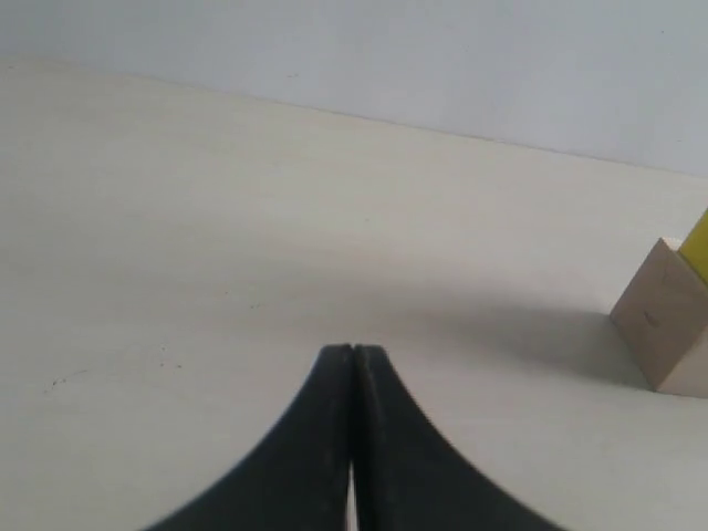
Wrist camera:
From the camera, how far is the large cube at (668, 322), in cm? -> About 38 centimetres from the camera.
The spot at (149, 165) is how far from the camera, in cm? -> About 49 centimetres from the camera.
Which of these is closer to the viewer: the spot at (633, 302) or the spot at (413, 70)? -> That would be the spot at (633, 302).
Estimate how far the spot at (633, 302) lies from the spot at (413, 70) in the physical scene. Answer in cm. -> Approximately 36 centimetres.
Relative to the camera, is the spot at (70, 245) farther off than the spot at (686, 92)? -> no
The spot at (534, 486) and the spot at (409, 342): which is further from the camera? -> The spot at (409, 342) is further away.
